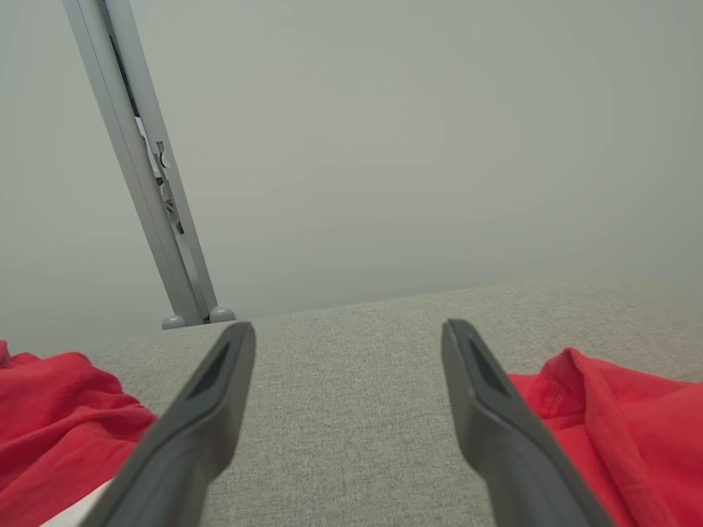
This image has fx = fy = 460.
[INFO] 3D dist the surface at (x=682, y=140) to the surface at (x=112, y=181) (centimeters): 79.2
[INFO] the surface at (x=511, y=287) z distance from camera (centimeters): 44.1
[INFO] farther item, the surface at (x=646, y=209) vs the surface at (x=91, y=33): surface at (x=646, y=209)
